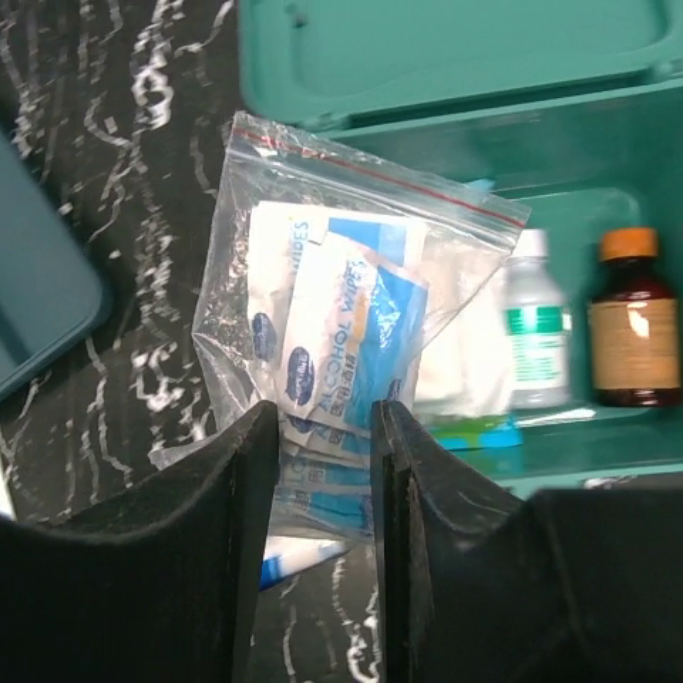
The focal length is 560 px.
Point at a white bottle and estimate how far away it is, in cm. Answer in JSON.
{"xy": [538, 320], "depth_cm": 30.2}
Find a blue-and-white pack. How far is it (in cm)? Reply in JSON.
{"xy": [357, 306], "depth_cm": 14.7}
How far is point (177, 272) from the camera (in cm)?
37.2
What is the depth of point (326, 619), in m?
0.36
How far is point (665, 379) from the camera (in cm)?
29.6
